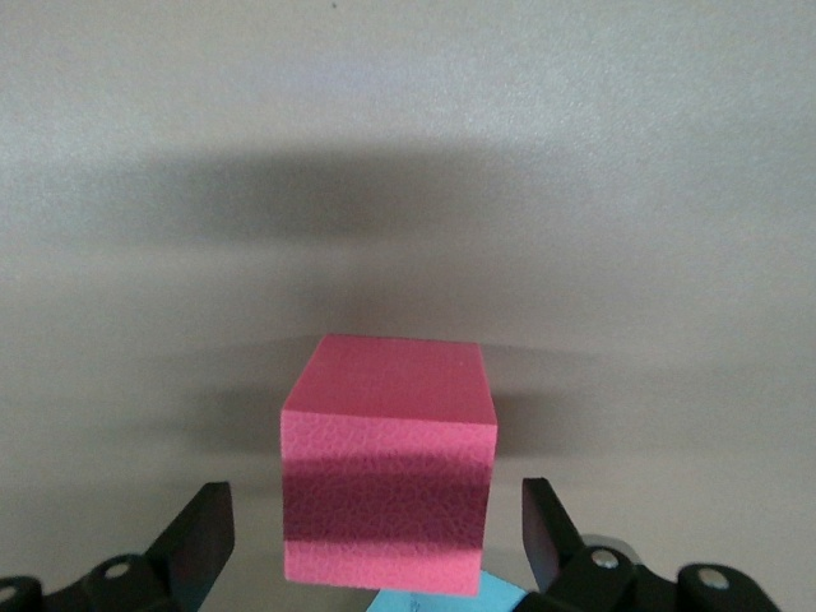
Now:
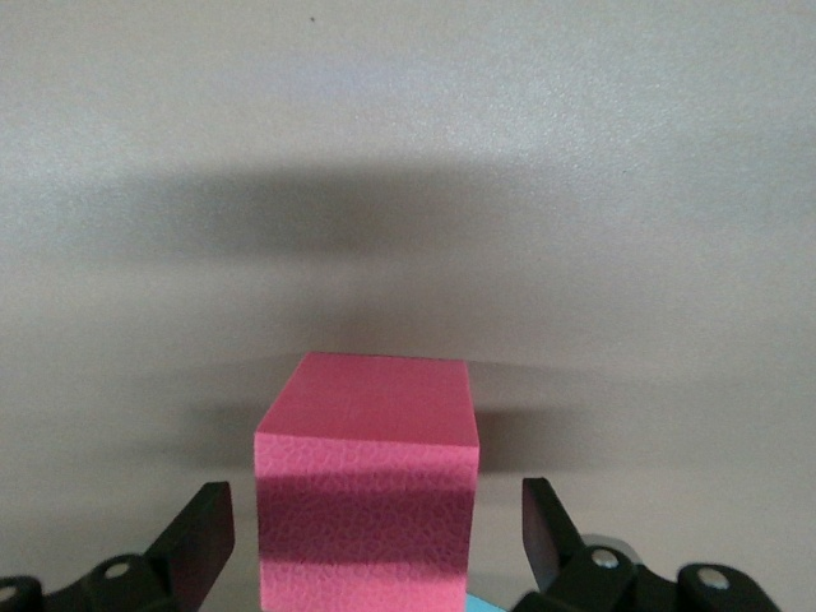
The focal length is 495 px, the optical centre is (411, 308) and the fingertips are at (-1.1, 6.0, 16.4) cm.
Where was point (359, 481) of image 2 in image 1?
[381, 457]
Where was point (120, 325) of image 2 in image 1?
[141, 307]
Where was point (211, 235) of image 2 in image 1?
[230, 219]
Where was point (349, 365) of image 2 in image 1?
[367, 346]
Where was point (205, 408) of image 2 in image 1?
[224, 388]
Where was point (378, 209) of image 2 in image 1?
[394, 194]
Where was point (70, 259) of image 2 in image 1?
[93, 241]
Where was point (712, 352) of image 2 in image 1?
[719, 337]
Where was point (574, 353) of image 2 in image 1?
[585, 337]
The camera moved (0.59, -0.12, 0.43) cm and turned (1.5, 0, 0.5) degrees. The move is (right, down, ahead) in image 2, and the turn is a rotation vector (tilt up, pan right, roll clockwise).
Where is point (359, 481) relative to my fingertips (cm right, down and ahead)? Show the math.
Same point in image 1: (381, 457)
Lens distortion: small
Corrected for the turn = (381, 457) rotated by (-1.5, 0, -0.5) degrees = (382, 472)
Parallax in x = 382 - 359 = 23 px
Pixels from centre = 382 - 411 = -29 px
Depth = (focal length * move right - pixels from centre * move ahead) / parallax = (495 * 0.59 - (-29) * 0.43) / 23 = (292.05 - (-12.47)) / 23 = 304.52 / 23 = 13.2 cm
Right of the camera = (x - centre x) * depth / focal length = (359 - 411) * 13.2 / 495 = -1.4 cm
Down from the camera = (y - centre y) * depth / focal length = (481 - 308) * 13.2 / 495 = 4.6 cm
Offset = (right, down, depth) - fingertips = (-1.4, 4.6, 13.2) - (-1.1, 6.0, 16.4) = (-0.3, -1.4, -3.2) cm
Is that point where the fingertips would close? maybe
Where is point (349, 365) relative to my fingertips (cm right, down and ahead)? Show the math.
Same point in image 1: (367, 346)
Lens distortion: small
Corrected for the turn = (367, 346) rotated by (-1.5, 0, -0.5) degrees = (367, 359)
Parallax in x = 367 - 349 = 18 px
Pixels from centre = 367 - 411 = -44 px
Depth = (focal length * move right - pixels from centre * move ahead) / parallax = (495 * 0.59 - (-44) * 0.43) / 18 = (292.05 - (-18.92)) / 18 = 310.97 / 18 = 17.3 cm
Right of the camera = (x - centre x) * depth / focal length = (349 - 411) * 17.3 / 495 = -2.2 cm
Down from the camera = (y - centre y) * depth / focal length = (365 - 308) * 17.3 / 495 = 2.0 cm
Offset = (right, down, depth) - fingertips = (-2.2, 2.0, 17.3) - (-1.1, 6.0, 16.4) = (-1.1, -4.0, 0.9) cm
Is that point where the fingertips would close? no
